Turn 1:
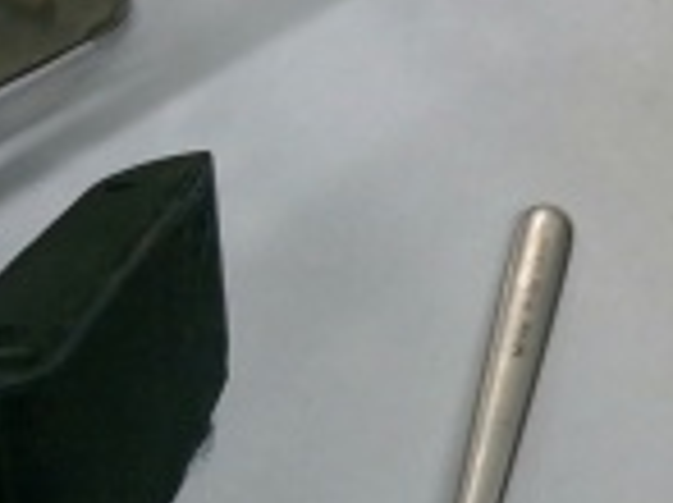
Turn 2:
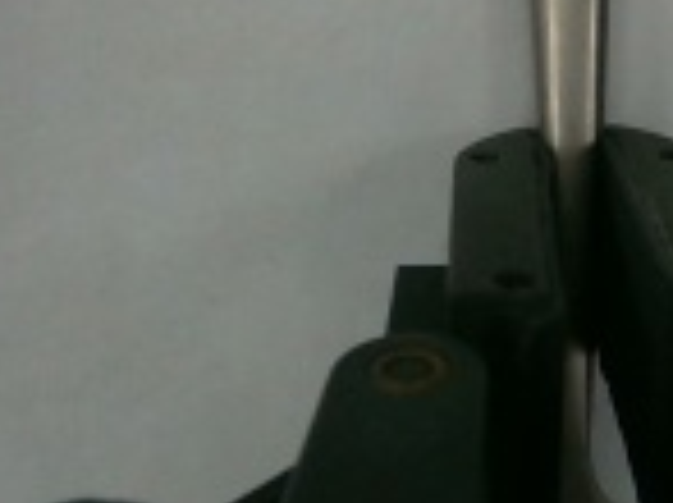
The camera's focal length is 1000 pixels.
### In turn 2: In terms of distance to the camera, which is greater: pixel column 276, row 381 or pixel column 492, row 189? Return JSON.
{"estimate": "pixel column 276, row 381"}

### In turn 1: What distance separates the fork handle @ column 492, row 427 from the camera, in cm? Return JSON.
{"estimate_cm": 20.5}

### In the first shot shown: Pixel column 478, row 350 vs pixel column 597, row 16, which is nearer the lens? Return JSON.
{"estimate": "pixel column 478, row 350"}

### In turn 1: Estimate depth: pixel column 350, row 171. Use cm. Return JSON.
{"estimate_cm": 22.8}

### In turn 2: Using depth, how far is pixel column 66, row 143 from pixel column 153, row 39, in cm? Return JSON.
{"estimate_cm": 1.5}

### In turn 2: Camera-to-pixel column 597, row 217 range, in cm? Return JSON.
{"estimate_cm": 9.1}

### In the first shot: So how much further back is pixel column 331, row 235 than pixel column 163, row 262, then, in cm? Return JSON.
{"estimate_cm": 13.4}

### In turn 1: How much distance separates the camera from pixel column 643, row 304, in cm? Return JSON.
{"estimate_cm": 22.1}

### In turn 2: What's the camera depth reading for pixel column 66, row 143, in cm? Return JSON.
{"estimate_cm": 11.2}

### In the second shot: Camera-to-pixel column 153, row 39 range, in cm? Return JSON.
{"estimate_cm": 10.9}

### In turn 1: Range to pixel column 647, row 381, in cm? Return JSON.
{"estimate_cm": 21.4}

